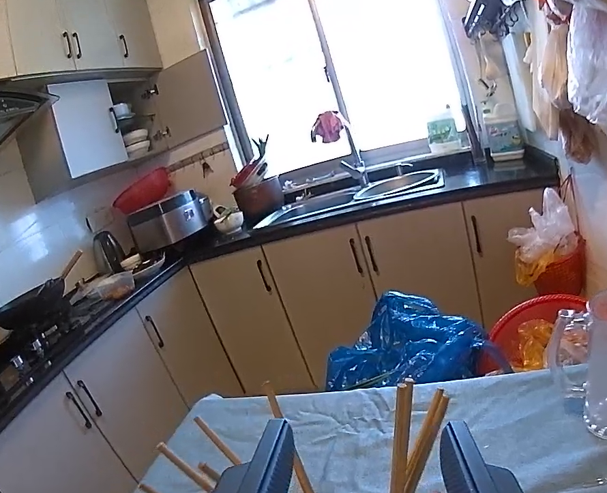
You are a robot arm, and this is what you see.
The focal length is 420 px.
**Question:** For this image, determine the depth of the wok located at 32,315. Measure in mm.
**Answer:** Around 1192 mm.

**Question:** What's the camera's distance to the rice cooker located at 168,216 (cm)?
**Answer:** Depth: 164.7 cm.

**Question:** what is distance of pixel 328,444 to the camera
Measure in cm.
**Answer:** It's about 48.6 cm away.

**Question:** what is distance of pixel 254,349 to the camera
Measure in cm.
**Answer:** It's roughly 175.5 cm from the lens.

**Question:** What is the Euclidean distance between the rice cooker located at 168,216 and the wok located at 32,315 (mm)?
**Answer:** approx 672 mm

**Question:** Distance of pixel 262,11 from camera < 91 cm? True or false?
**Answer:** False

